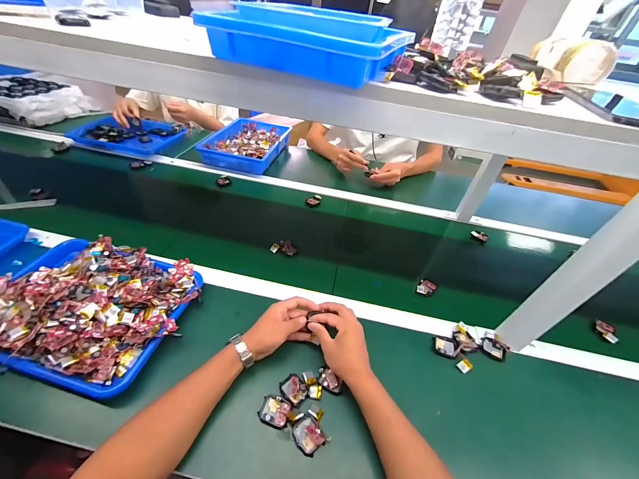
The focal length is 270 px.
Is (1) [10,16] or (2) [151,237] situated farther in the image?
(2) [151,237]

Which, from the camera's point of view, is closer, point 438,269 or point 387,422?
point 387,422

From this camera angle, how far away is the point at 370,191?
1.008m

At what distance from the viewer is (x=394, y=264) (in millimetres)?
1331

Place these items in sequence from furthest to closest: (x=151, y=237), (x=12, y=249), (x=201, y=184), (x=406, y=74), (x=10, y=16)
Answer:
(x=201, y=184) > (x=151, y=237) > (x=12, y=249) > (x=10, y=16) > (x=406, y=74)

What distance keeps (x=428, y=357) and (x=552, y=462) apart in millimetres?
214

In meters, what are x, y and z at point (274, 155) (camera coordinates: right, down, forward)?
(-0.164, -0.305, 0.986)

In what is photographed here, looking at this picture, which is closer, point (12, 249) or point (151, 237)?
point (12, 249)

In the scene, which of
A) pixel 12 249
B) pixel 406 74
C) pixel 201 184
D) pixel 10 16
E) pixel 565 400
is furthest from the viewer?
pixel 201 184

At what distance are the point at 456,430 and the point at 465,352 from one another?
13.1cm

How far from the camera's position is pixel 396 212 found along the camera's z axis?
1.308 meters

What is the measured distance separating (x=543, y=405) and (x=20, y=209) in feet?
3.904

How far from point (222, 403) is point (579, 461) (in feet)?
1.816

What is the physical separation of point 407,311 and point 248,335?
1.117ft

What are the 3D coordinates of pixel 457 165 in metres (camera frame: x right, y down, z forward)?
(1.259, -0.677, 2.475)

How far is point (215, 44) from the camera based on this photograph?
1.042 feet

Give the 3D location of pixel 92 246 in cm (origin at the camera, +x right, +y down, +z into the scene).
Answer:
(-46.7, 1.4, 55.9)

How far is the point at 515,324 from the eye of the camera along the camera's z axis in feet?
1.686

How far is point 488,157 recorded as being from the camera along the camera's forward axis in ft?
2.383

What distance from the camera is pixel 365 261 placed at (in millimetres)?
1373

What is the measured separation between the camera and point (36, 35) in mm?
404

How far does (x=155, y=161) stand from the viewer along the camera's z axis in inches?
35.29

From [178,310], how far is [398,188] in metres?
0.829
